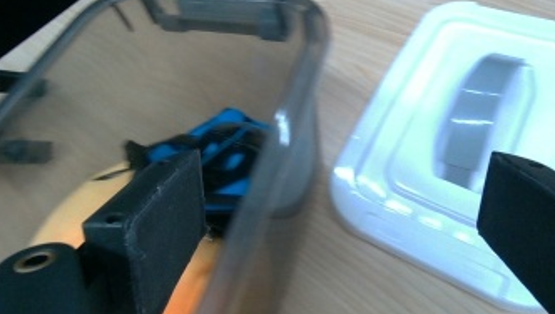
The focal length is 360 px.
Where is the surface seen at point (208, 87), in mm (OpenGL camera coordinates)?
(-63, 64, -343)

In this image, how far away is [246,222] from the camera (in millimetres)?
136

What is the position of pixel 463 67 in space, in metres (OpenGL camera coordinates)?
(0.158, 0.076, -0.295)

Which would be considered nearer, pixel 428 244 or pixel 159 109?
pixel 428 244

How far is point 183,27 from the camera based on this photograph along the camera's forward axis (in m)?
0.241

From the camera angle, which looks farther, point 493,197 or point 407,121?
point 407,121

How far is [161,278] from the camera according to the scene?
0.077 meters

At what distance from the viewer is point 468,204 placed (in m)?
0.233

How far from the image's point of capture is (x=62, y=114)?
0.248 metres

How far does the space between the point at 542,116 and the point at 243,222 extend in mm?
241

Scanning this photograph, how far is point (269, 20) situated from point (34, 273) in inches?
6.88

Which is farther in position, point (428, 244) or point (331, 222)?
point (331, 222)

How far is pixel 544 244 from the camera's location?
7.3 centimetres

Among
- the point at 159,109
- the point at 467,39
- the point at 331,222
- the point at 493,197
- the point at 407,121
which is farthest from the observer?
the point at 159,109

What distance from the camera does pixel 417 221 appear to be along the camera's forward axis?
0.795ft

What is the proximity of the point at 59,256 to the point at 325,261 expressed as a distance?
203mm

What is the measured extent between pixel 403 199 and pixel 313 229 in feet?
0.222

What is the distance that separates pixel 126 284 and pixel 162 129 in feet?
0.941

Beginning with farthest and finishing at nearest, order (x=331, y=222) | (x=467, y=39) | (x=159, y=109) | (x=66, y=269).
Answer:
(x=159, y=109) → (x=467, y=39) → (x=331, y=222) → (x=66, y=269)

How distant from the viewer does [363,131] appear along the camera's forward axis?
0.285 m

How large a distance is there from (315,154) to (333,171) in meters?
0.019

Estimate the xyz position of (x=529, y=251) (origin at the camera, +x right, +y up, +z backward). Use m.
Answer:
(0.057, -0.021, -0.077)

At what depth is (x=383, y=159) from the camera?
0.271 metres
